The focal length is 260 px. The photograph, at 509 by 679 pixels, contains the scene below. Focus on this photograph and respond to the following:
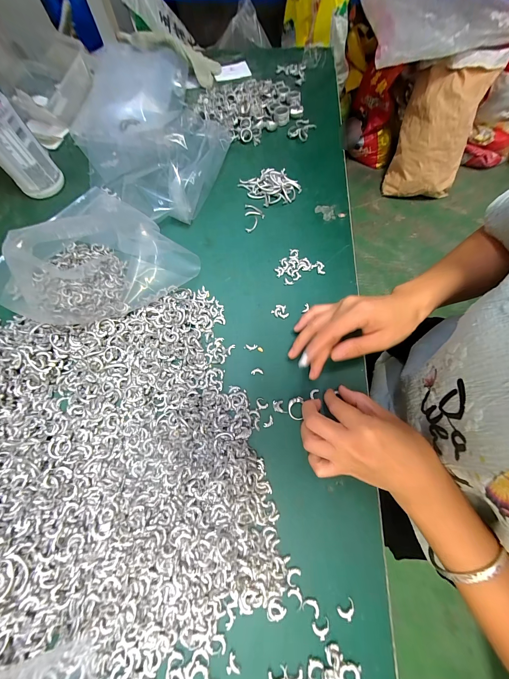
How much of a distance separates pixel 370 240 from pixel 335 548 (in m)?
1.380

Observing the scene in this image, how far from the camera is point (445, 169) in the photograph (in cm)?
122.4

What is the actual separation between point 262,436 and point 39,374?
267 mm

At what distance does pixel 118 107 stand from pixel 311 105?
355 millimetres

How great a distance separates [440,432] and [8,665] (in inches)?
16.60

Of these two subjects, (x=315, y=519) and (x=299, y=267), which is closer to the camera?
(x=315, y=519)

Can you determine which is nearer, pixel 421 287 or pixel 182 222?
pixel 421 287

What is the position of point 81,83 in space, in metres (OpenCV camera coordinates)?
(-0.330, -0.488, 0.491)

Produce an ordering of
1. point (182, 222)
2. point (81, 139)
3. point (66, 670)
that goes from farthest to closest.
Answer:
point (81, 139)
point (182, 222)
point (66, 670)

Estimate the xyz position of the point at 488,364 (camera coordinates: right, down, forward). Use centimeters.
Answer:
(17.0, 1.8, 18.7)

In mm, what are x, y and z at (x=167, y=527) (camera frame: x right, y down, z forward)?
(-82, 177, 242)

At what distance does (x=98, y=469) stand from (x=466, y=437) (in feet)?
1.111

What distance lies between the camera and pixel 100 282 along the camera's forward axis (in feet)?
1.126

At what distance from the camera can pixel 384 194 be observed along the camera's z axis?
1422 mm

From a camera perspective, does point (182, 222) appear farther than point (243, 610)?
Yes

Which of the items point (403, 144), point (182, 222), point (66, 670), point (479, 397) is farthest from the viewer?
point (403, 144)

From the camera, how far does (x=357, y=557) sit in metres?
0.242

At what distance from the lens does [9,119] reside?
340 mm

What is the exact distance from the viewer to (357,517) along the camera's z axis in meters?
0.252

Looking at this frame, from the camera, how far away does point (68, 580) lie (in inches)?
9.03

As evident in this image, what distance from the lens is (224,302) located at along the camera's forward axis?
1.119 ft

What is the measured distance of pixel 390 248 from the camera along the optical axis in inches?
49.89

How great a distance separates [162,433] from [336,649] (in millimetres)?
244
